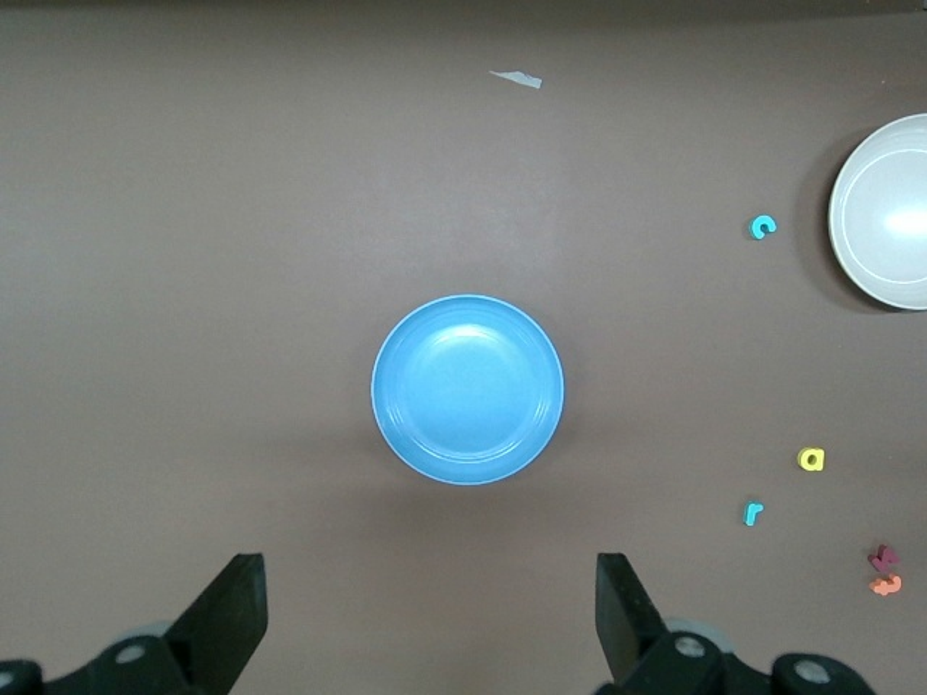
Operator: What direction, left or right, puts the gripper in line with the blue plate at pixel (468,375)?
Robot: Right
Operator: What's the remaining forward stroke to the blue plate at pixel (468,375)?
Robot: Approximately 433 mm
